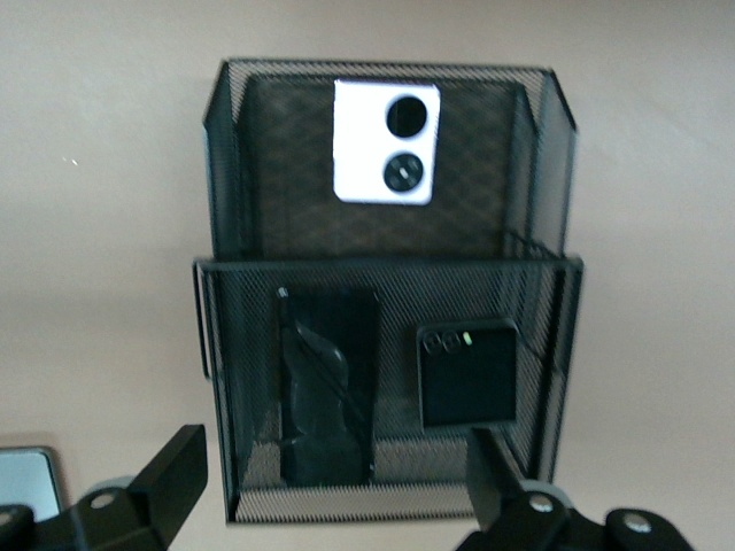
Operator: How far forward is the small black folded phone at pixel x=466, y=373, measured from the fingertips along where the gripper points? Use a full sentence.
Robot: Along where the gripper points, the separation between its tips and the small black folded phone at pixel x=466, y=373 is 15.2 centimetres.
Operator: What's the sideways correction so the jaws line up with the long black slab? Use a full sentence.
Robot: The TCP must translate sideways to align with the long black slab, by 1.9 centimetres to the left.
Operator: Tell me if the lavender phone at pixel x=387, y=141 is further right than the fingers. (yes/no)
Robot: yes
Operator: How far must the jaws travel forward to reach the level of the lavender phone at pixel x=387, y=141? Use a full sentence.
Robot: Looking down the gripper's axis, the fingertips are behind the lavender phone at pixel x=387, y=141 by 17.9 centimetres.
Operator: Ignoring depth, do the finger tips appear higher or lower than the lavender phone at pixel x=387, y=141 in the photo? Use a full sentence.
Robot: The finger tips are lower in the photo.
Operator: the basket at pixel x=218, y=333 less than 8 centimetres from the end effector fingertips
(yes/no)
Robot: no
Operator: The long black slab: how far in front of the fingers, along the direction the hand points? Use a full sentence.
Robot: The gripper's remaining advance to be level with the long black slab is 15.6 centimetres.
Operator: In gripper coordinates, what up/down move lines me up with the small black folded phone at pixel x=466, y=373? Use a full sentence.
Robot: For the arm to point straight at the small black folded phone at pixel x=466, y=373, its up/down shift in the gripper's own frame is 2.7 centimetres down.
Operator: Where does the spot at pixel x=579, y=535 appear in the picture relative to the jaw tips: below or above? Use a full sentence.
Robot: In the picture, the spot at pixel x=579, y=535 is below the jaw tips.
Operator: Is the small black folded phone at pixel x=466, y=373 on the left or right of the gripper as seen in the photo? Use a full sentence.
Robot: Measured against the claw, the small black folded phone at pixel x=466, y=373 lies right.
